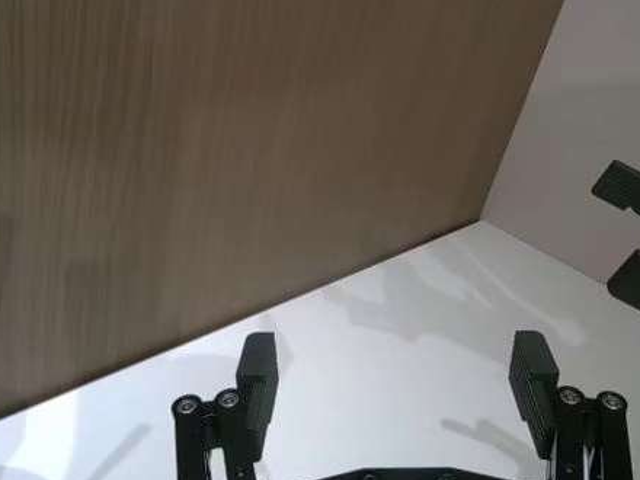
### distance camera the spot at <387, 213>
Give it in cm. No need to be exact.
60 cm

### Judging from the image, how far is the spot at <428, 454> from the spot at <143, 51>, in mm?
315 mm

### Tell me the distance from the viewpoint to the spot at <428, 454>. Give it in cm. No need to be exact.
40 cm

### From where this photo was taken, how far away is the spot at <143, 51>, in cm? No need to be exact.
30 cm

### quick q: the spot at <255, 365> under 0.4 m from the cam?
Yes

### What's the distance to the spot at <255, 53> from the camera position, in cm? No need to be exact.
36 cm

